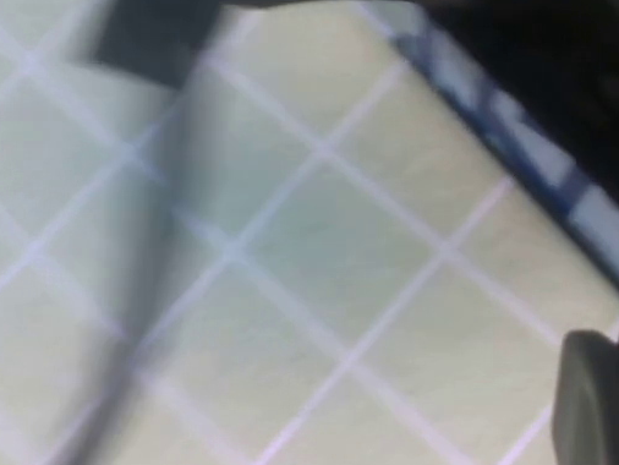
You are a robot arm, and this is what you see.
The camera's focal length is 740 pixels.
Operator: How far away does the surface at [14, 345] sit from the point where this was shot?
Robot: Depth: 22.8 cm.
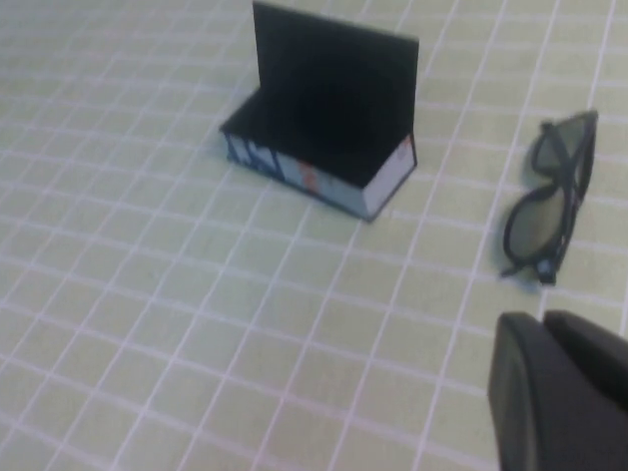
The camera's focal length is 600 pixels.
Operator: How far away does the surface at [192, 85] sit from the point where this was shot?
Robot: Depth: 66.3 cm.
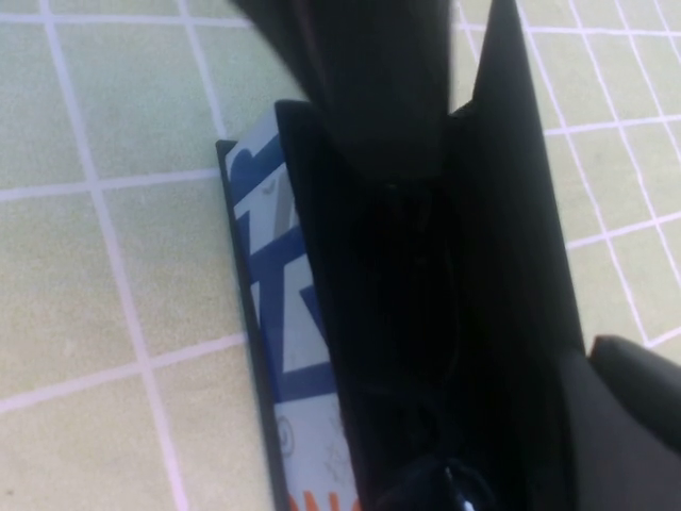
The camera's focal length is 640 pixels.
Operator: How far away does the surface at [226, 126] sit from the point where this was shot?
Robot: Depth: 19.1 cm.
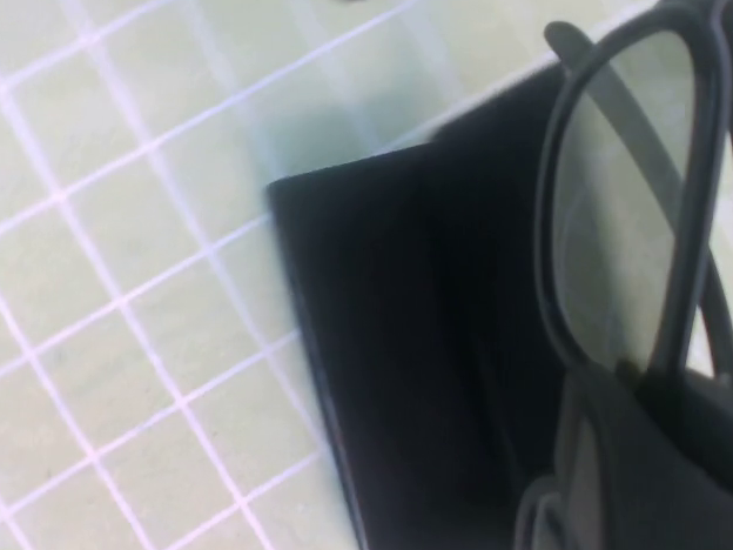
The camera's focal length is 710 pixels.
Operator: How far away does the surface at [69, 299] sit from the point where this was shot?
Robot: Depth: 28.6 cm.
